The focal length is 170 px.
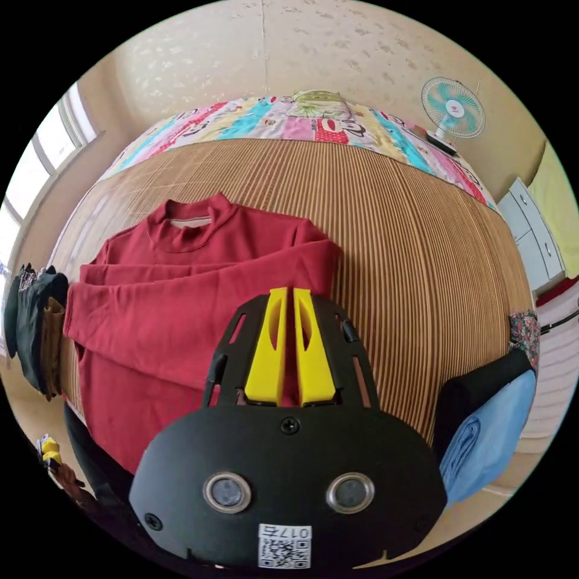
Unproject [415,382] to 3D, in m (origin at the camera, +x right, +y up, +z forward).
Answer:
(0.191, -0.132, 0.192)

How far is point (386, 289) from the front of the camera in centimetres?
23.6

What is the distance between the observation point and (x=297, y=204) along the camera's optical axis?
11.51 inches

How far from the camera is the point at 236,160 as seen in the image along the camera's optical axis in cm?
35.4

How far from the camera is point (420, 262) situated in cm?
25.4

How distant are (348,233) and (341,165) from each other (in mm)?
235

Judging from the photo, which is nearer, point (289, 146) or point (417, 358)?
point (417, 358)

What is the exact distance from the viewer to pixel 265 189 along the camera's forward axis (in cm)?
30.8

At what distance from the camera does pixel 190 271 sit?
0.229 metres

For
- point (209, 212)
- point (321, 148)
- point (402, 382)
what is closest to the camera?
point (402, 382)

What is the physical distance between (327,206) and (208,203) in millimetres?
227

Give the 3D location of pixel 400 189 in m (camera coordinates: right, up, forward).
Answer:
(0.280, 0.267, 0.319)

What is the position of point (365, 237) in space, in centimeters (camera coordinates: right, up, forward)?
(13.4, 10.1, 26.7)

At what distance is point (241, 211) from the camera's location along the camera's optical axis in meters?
0.261

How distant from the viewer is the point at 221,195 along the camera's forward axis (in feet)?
0.906

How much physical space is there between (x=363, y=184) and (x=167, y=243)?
424 millimetres

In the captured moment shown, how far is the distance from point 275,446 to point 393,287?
10.49 inches

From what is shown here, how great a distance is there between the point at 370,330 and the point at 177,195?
19.20 inches

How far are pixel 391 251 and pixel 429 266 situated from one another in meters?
0.090

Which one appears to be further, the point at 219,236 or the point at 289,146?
the point at 289,146

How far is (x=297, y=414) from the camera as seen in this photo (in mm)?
47

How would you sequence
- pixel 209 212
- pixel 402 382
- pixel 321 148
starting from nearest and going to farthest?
1. pixel 402 382
2. pixel 209 212
3. pixel 321 148

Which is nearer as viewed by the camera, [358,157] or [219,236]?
[219,236]
